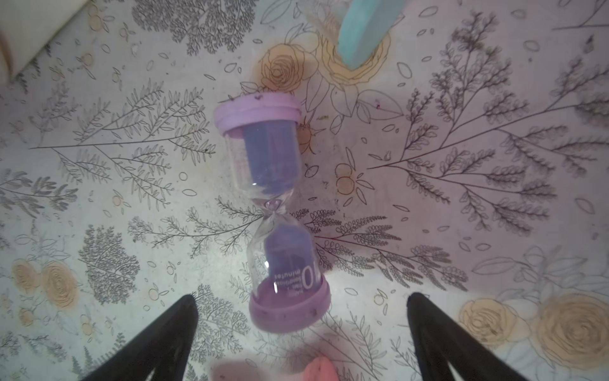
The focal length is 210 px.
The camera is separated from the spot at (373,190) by 12.4 centimetres.
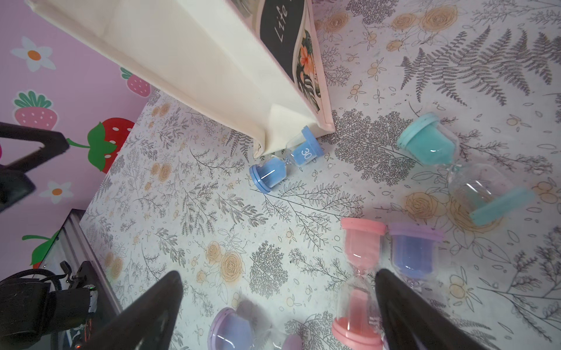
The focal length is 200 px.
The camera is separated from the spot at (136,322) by 6.7 centimetres.
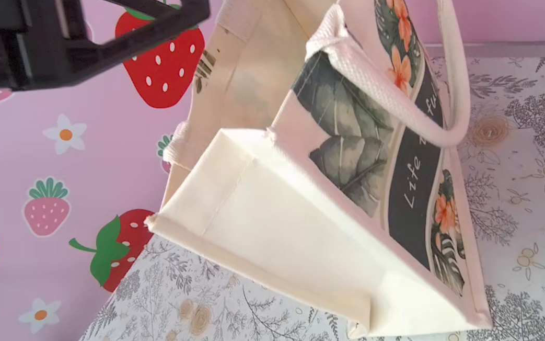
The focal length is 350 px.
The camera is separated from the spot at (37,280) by 66.2 centimetres.
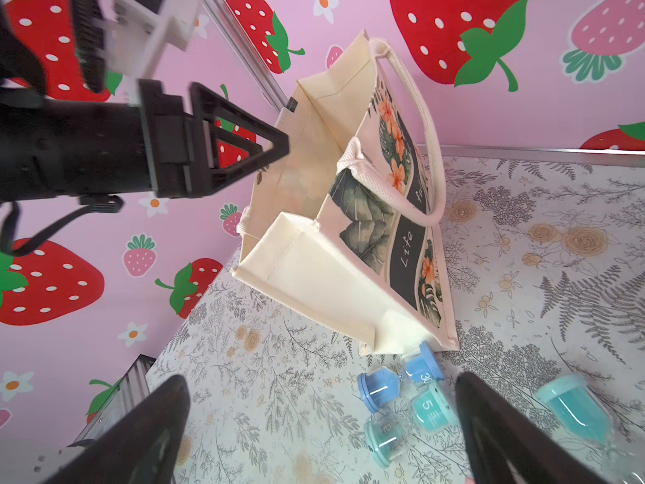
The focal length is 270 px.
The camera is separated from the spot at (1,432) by 56.3 centimetres.
